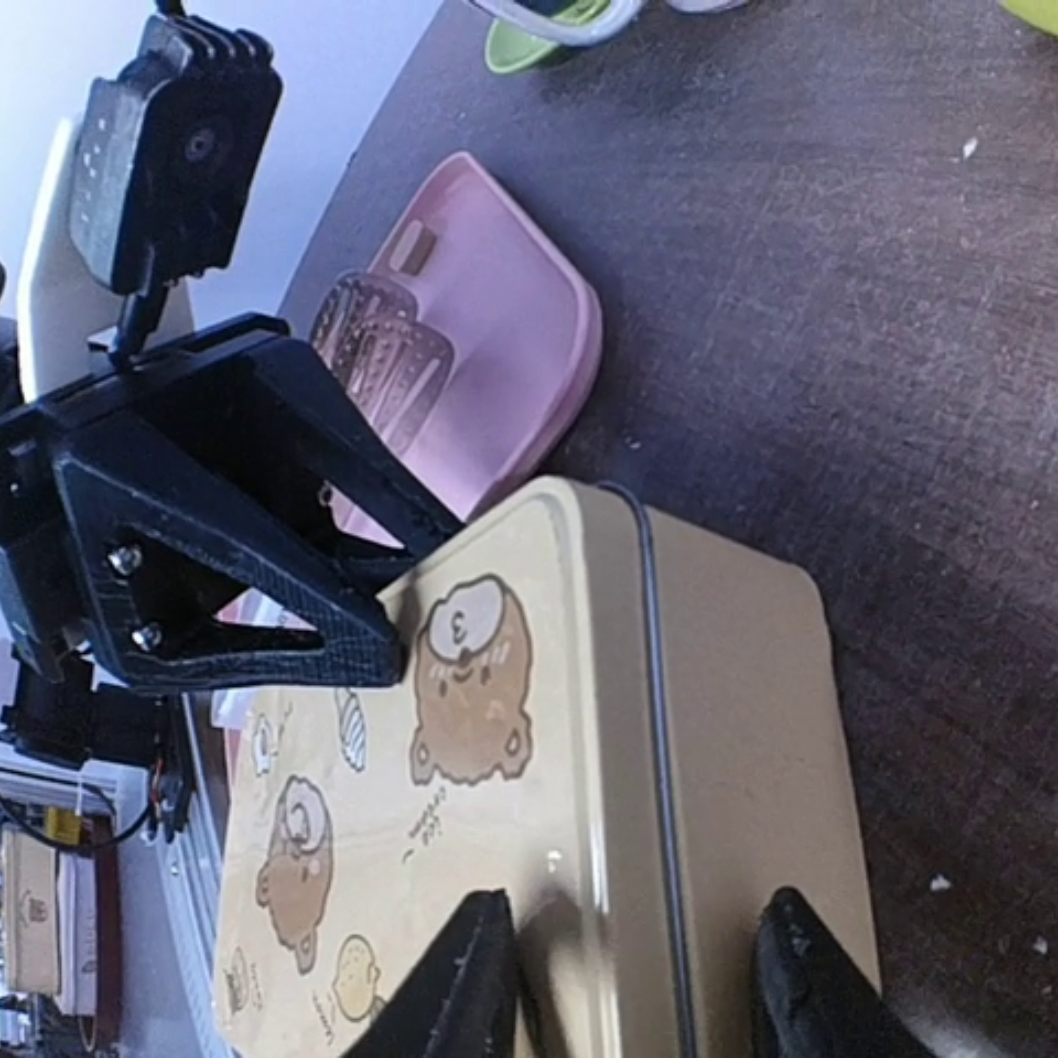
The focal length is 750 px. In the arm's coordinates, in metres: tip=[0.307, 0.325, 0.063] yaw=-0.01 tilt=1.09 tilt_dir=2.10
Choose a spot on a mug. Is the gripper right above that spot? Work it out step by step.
Mug: pixel (558, 31)
Where the gripper would land: (634, 925)
Offset right in the picture ≈ -0.029 m
Offset up in the picture ≈ 0.265 m
Picture right, in the arm's axes = (cos(yaw), sin(yaw)) = (cos(-0.01), sin(-0.01)) = (1.000, -0.010)
Picture up, in the arm's axes = (-sin(yaw), cos(yaw)) = (0.010, 1.000)
Move = offset right × picture right + offset up × picture up = -0.029 × (1.000, -0.010) + 0.265 × (0.010, 1.000) = (-0.026, 0.265) m
New position = tip + move = (0.307, 0.325) + (-0.026, 0.265) = (0.281, 0.590) m
Length of the move = √((-0.026)² + 0.265²) = 0.266 m
Lined up (within 0.02 m)? 0.266 ≥ 0.02, so no
